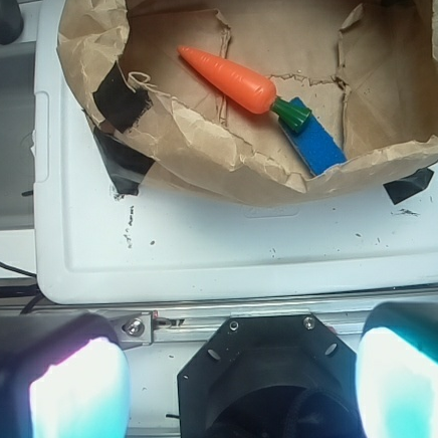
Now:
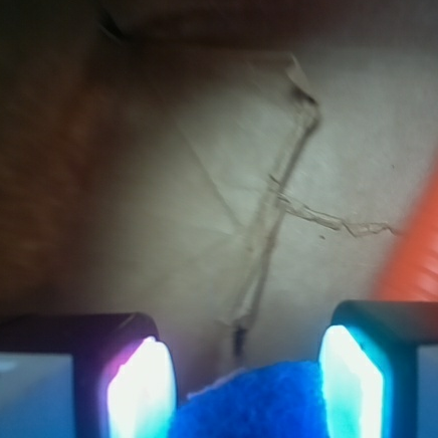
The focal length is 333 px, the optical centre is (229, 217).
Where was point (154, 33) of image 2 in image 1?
[141, 8]
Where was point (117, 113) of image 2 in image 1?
[128, 52]
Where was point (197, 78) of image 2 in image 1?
[168, 27]
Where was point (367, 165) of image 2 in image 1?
[257, 51]
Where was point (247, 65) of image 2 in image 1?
[192, 17]
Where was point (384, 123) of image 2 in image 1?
[259, 31]
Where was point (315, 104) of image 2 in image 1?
[228, 29]
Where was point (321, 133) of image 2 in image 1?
[234, 41]
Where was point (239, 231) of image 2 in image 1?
[208, 93]
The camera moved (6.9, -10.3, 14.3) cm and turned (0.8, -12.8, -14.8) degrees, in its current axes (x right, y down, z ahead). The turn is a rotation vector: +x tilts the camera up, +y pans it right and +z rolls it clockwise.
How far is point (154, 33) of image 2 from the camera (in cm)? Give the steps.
In image 1: (141, 8)
Lens distortion: too large to triangulate
Depth ≈ 14.6 cm
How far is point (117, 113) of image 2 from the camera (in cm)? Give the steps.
In image 1: (128, 52)
Lens distortion: too large to triangulate
Depth ≈ 15.6 cm
